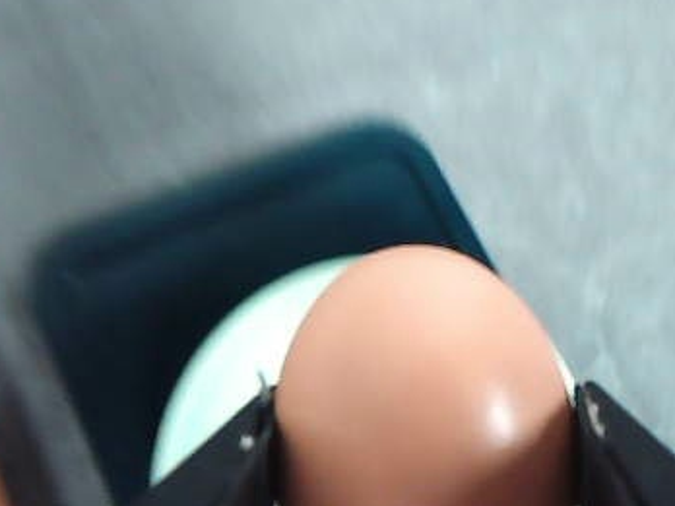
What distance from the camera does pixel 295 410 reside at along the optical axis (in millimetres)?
119

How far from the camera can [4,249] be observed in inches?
13.28

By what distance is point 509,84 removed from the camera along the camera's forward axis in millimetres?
392

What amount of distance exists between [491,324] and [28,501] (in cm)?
24.1

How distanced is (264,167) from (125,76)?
0.223 feet

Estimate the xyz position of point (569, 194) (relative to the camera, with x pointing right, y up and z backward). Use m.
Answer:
(0.102, 0.026, -0.380)

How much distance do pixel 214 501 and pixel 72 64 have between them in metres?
0.30

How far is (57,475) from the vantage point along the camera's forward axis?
1.036ft

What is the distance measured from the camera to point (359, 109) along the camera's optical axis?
1.234ft

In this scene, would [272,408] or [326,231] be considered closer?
[272,408]

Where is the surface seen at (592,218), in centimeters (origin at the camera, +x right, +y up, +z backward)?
(11.2, 1.5, -37.8)

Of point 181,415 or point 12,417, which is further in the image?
point 12,417

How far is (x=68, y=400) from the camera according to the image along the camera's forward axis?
1.059ft

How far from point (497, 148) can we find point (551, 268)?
0.191ft

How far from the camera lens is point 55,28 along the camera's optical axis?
36.8 centimetres

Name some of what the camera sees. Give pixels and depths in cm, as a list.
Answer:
- egg (425, 452): 11.0 cm
- bowl (220, 400): 28.6 cm

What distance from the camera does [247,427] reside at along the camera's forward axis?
11.6 cm

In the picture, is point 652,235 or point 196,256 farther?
point 652,235
